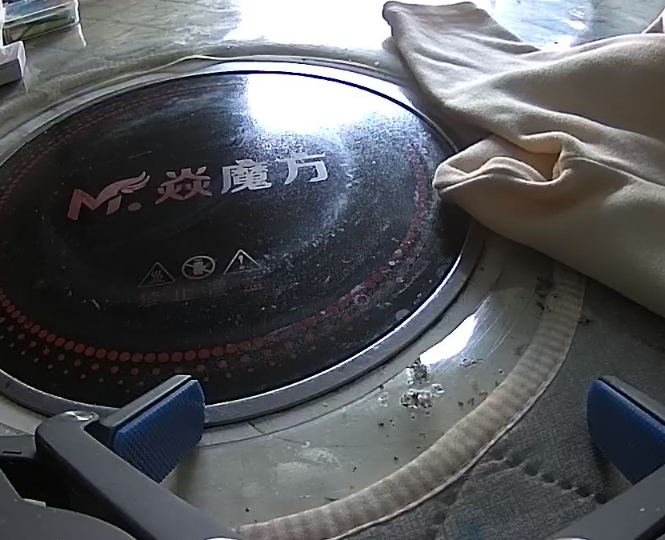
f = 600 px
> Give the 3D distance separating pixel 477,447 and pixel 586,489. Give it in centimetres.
3.1 cm
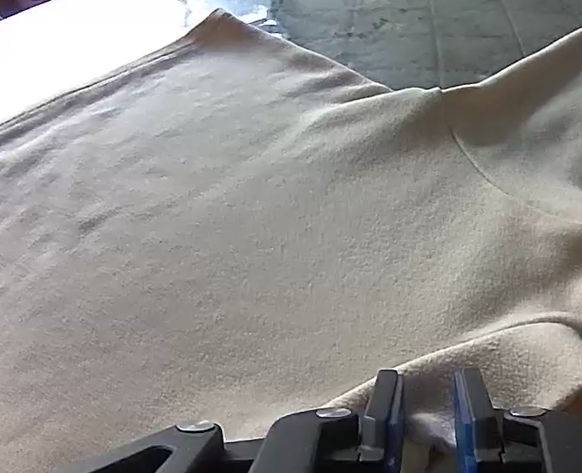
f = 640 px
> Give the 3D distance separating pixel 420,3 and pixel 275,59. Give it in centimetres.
14.7 cm
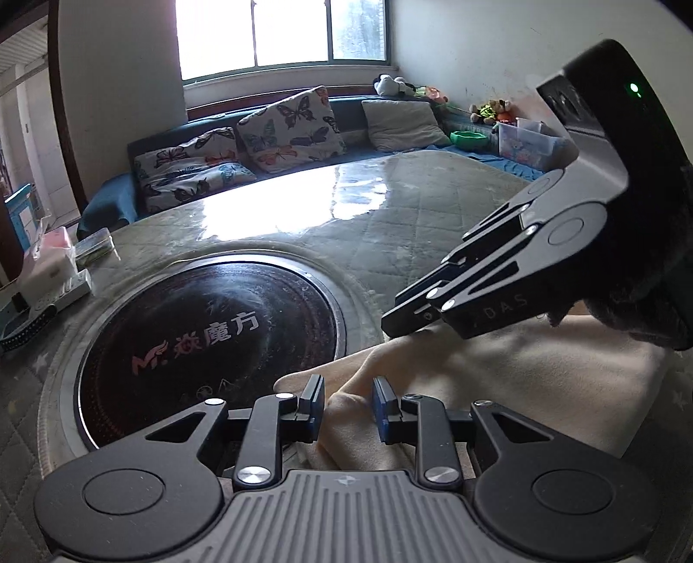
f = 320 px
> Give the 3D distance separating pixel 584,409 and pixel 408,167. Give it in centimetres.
51.2 cm
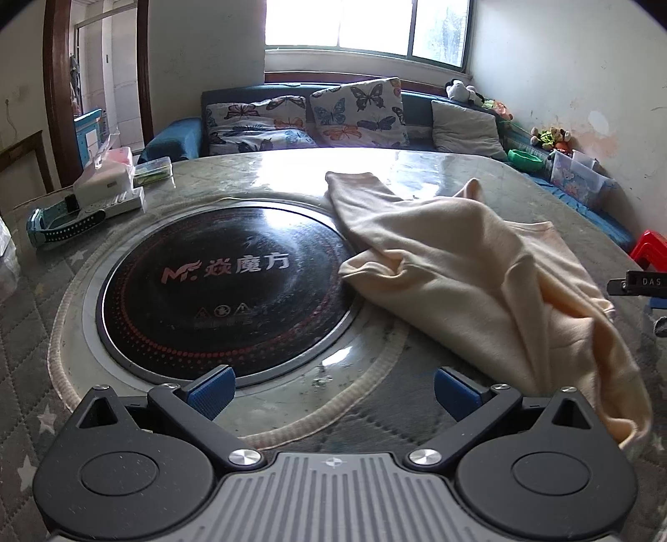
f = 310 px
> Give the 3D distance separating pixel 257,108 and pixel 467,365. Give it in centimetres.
182.3 cm
